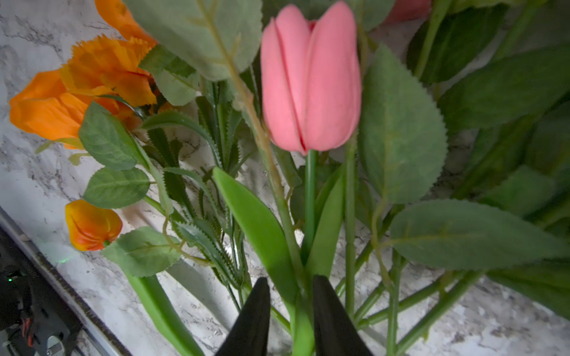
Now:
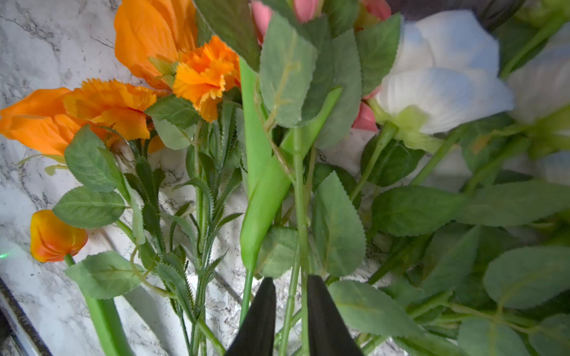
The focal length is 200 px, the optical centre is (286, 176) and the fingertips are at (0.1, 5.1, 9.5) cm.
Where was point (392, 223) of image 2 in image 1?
[475, 115]
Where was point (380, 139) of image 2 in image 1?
[434, 11]
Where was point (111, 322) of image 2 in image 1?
[159, 300]
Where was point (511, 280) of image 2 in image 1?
out of view
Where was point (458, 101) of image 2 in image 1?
out of view
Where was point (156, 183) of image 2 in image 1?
[174, 151]
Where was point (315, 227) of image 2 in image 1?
[363, 148]
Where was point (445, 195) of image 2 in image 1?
[564, 47]
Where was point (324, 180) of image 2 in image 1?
[371, 65]
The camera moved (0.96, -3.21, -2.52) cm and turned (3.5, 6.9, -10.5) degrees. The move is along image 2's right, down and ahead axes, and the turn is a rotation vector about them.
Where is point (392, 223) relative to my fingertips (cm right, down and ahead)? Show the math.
In image 1: (475, 115)
Lens distortion: small, but non-square pixels can throw off triangulation
Depth by eye: about 12.4 cm
Right of the camera: about 6.6 cm
Down from the camera: about 2.7 cm
Offset = (right, down, depth) - fingertips = (6.6, 2.7, 12.4) - (0.1, 5.1, 9.5) = (6.5, -2.4, 2.9) cm
Between the fingers? no
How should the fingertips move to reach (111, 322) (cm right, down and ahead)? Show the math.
In image 1: (159, 300)
Lens distortion: small
With the camera's turn undone = (159, 300) rotated by (-3.5, -6.9, 10.5) degrees = (90, 300)
Parallax in y = 300 - 322 = -22 px
Pixels from centre = 300 - 176 = 124 px
Depth = (focal length * move down - pixels from centre * move ahead) / parallax = (200 * (-3.21) - 124 * (-2.52)) / (-22) = (-642 - (-312.48)) / (-22) = -329.52 / (-22) = 15.0 cm
Right of the camera: about -13.2 cm
Down from the camera: about 10.2 cm
Offset = (right, down, depth) - fingertips = (-13.2, 10.2, 15.0) - (0.1, 5.1, 9.5) = (-13.3, 5.1, 5.5) cm
Between the fingers? no
